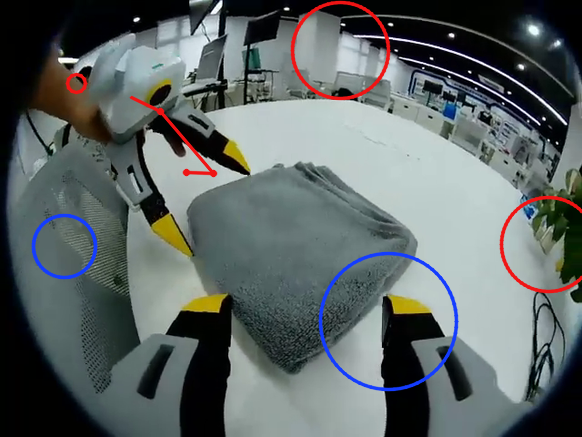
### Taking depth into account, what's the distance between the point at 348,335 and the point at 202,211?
The 3D distance between the point at 348,335 and the point at 202,211 comes to 0.182 metres.

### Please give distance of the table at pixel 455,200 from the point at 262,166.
The estimated distance from the point at 262,166 to the table at pixel 455,200 is 0.383 metres.

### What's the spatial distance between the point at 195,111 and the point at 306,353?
The Euclidean distance from the point at 195,111 to the point at 306,353 measures 0.244 metres.

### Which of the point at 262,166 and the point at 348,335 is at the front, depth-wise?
Of the point at 262,166 and the point at 348,335, the shallower in depth is the point at 348,335.

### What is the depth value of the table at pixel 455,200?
The table at pixel 455,200 sits 0.298 metres from the camera.

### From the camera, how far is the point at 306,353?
Along the camera's viewing axis, the point at 306,353 is 0.097 metres out.

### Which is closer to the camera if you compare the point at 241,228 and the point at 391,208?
From the camera's viewpoint, the closer of the point at 241,228 and the point at 391,208 is the point at 241,228.

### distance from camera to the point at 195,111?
The camera sees the point at 195,111 at a depth of 0.169 metres.

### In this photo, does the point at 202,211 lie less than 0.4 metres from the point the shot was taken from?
yes

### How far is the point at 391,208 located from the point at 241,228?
Taking depth into account, the point at 391,208 and the point at 241,228 are 0.207 metres apart.

